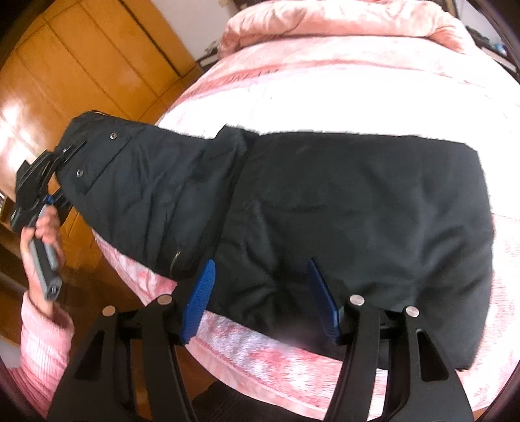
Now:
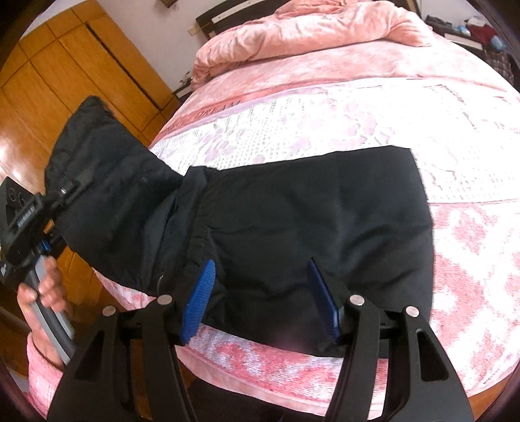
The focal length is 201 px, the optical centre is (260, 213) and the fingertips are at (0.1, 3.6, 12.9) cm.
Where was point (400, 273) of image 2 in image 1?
[472, 279]
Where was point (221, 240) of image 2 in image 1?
[274, 218]
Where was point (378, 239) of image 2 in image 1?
[455, 239]
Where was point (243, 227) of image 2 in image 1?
[304, 204]
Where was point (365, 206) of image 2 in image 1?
[444, 201]
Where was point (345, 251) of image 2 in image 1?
[425, 247]
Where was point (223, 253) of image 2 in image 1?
[276, 235]
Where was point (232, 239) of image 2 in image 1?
[289, 219]
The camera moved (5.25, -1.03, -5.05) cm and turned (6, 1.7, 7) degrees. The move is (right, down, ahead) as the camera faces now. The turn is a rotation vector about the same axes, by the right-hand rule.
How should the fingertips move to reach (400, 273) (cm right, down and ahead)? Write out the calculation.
Same point in image 1: (472, 279)
Lens distortion: too large to triangulate
Estimated depth ≈ 13.3 cm
Right of the camera ≈ 11.7 cm
Down from the camera ≈ 5.1 cm
From the fingertips = (right, down, depth) - fingertips = (11.7, 5.1, 13.3) - (0.1, 3.6, 12.9) = (11.6, 1.5, 0.4) cm
Between the fingers? no
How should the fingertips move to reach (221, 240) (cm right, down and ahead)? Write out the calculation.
Same point in image 1: (274, 218)
Lens distortion: small
With the camera's turn undone = (274, 218) rotated by (-6, -1.7, -7) degrees = (270, 238)
Disparity in x = 270 - 221 = 49 px
Pixels from centre = 270 - 260 = 10 px
Depth = (focal length · move right - pixels from centre · move ahead) / disparity = (201 · 5.25 - 10 · (-5.05)) / 49 = (1055.25 - (-50.5)) / 49 = 1105.75 / 49 = 22.6 cm
Right of the camera = (x - centre x) · depth / focal length = (221 - 260) · 22.6 / 201 = -4.4 cm
Down from the camera = (y - centre y) · depth / focal length = (240 - 213) · 22.6 / 201 = 3.0 cm
From the fingertips = (right, down, depth) - fingertips = (-4.4, 3.0, 22.6) - (0.1, 3.6, 12.9) = (-4.5, -0.6, 9.7) cm
Between the fingers? no
